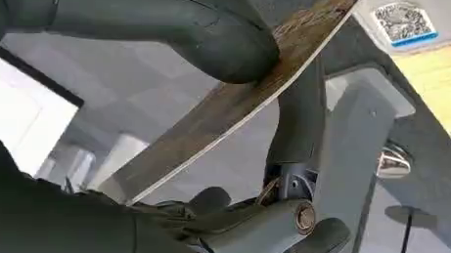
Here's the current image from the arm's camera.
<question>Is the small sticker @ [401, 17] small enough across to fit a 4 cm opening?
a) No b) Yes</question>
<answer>b</answer>
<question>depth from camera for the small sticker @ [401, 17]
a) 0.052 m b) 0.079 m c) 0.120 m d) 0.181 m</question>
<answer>d</answer>
